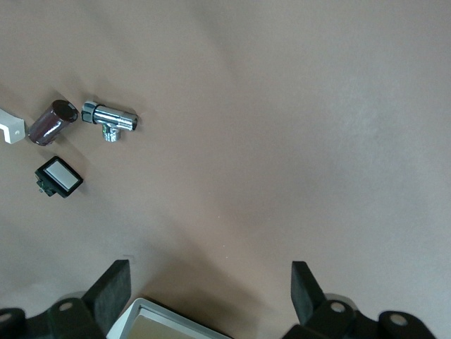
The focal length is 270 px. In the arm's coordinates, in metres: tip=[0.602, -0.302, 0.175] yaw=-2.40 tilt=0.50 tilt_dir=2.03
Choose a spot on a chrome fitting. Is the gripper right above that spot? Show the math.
Chrome fitting: pixel (110, 119)
Going straight down, the gripper lands at: (240, 142)
Offset right in the image: about -0.145 m
Offset up in the image: about 0.030 m
Image right, in the arm's axes = (cos(yaw), sin(yaw)) = (cos(-2.40), sin(-2.40)) = (-0.737, -0.675)
Image up, in the arm's axes = (-sin(yaw), cos(yaw)) = (0.675, -0.737)
Move = offset right * image right + offset up * image up = -0.145 * (-0.737, -0.675) + 0.030 * (0.675, -0.737) = (0.127, 0.076) m
Goal = tip + move = (0.602, -0.302) + (0.127, 0.076) = (0.729, -0.226) m
Distance to move = sqrt(0.127^2 + 0.076^2) = 0.148 m
Lined up (within 0.02 m)? 0.148 >= 0.02, so no
